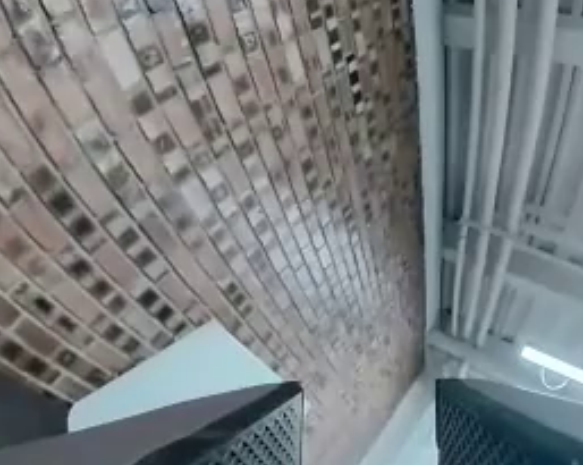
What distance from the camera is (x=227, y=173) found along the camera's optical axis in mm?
918

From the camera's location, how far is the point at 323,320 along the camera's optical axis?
1.57 m

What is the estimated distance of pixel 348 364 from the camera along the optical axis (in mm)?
1985

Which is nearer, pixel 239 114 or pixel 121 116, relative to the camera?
pixel 121 116

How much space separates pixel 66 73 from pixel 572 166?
231.6cm

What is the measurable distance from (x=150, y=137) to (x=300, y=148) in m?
0.48

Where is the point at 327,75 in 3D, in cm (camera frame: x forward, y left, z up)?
(102.0, -10.3, 49.7)

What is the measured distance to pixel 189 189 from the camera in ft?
2.81

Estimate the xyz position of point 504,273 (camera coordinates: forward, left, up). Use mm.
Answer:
(2085, -1460, -310)

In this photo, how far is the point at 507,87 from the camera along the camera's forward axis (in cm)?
121.6

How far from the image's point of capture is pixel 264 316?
125.0cm

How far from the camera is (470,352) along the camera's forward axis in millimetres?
2971

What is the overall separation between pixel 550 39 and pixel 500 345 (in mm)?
2949

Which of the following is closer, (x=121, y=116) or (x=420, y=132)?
(x=121, y=116)

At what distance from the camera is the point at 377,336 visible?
2181 mm

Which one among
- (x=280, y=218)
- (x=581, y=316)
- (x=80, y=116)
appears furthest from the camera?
(x=581, y=316)

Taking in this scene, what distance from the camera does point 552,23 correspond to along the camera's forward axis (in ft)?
3.02

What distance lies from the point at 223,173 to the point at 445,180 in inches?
70.63

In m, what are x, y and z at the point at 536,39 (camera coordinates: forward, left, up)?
(1.016, -0.949, 0.774)

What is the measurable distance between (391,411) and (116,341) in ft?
10.64

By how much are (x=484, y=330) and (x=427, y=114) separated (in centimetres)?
212.9

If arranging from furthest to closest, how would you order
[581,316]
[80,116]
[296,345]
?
1. [581,316]
2. [296,345]
3. [80,116]

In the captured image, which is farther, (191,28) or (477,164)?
(477,164)
